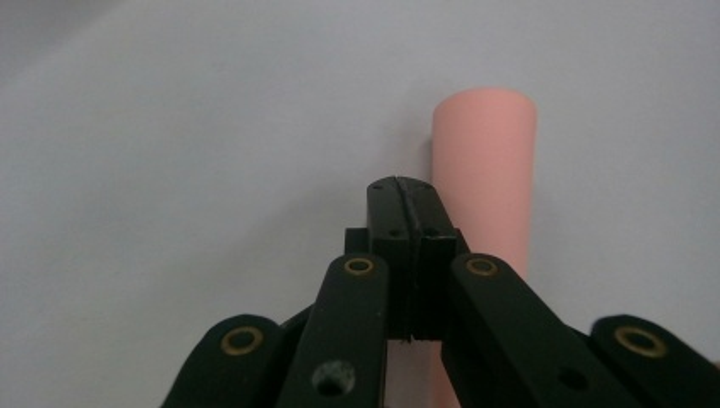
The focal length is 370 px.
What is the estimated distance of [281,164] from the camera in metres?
0.118

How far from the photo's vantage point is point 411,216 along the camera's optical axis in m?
0.086

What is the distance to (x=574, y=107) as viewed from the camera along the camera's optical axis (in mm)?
146

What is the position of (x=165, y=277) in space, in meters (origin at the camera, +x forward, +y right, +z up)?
(0.103, -0.055, -0.021)

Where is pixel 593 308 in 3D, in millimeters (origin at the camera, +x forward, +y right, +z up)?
(125, 79, -35)

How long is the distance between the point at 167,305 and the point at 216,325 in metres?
0.050

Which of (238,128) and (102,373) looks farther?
(238,128)

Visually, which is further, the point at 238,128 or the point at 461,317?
the point at 238,128

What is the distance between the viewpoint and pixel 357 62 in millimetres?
133

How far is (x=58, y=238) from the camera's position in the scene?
0.101 meters

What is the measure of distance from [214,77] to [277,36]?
2.7cm

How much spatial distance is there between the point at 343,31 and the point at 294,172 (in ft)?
0.190

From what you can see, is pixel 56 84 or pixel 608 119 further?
pixel 608 119

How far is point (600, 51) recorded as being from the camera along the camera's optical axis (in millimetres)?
156

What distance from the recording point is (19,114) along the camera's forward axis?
0.351ft

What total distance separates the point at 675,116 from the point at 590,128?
4.4 centimetres

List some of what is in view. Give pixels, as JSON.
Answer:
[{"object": "pink brush handle", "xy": [488, 182]}]

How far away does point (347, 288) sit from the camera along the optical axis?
67mm
